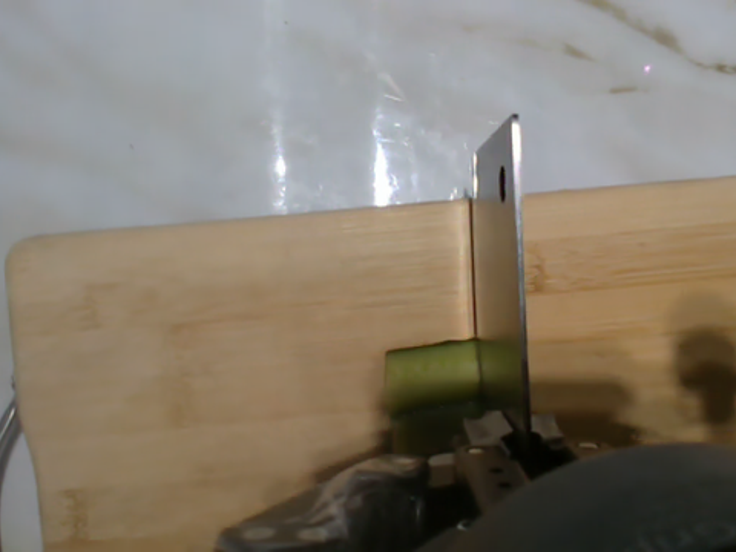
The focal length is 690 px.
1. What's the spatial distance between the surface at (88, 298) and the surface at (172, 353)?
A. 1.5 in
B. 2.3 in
A
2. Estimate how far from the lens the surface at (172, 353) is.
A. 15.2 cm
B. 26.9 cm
B
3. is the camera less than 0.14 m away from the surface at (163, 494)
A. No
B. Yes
A
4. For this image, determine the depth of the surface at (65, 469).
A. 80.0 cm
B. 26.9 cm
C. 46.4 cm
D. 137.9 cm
B
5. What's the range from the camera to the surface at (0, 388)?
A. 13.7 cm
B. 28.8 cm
B
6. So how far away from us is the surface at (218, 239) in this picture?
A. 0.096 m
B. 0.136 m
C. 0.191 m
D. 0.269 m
D
